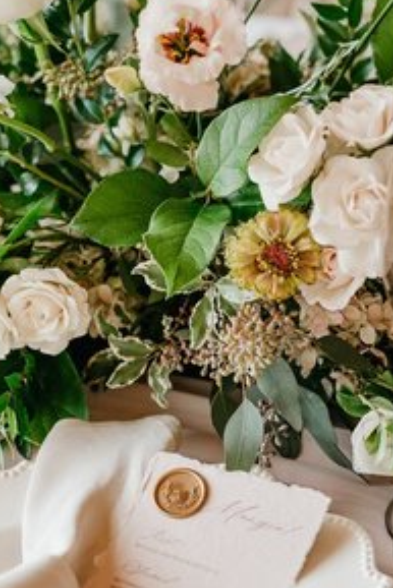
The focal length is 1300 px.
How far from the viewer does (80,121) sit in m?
1.11

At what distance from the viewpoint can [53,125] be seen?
1.08m

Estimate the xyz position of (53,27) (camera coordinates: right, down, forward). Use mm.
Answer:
(-112, -208, 1034)

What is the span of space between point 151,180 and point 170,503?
0.79 feet

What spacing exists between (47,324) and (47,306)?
1cm

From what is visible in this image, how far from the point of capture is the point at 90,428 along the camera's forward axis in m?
0.96

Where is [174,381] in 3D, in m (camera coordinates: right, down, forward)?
(-0.02, 0.07, 1.08)

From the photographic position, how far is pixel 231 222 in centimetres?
96

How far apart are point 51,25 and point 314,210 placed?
30cm

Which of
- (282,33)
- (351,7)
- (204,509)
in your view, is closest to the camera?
(204,509)

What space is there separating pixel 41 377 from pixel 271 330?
20 cm

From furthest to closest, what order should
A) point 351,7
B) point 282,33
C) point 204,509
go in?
1. point 282,33
2. point 351,7
3. point 204,509

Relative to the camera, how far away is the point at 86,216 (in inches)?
36.9

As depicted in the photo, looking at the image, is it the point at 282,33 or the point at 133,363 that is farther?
the point at 282,33

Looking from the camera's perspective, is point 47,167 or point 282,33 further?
point 282,33

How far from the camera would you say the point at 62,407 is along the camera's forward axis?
1001 millimetres

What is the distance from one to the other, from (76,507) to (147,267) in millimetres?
184

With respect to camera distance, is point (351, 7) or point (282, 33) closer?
point (351, 7)

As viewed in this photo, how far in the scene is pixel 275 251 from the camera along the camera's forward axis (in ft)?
2.94

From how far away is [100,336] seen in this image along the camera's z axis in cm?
107

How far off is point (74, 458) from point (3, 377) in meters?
0.13

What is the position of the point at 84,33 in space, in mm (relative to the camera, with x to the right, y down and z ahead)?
(-92, -213, 1082)

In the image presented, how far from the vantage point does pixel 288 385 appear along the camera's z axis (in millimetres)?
958
